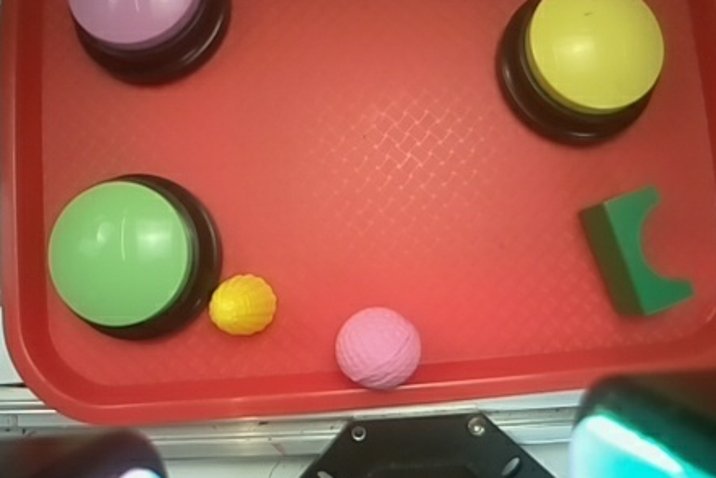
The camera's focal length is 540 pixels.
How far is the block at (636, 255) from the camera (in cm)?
27.4
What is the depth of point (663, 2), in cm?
30.0
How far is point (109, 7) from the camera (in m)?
0.265
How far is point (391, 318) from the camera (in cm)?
26.1
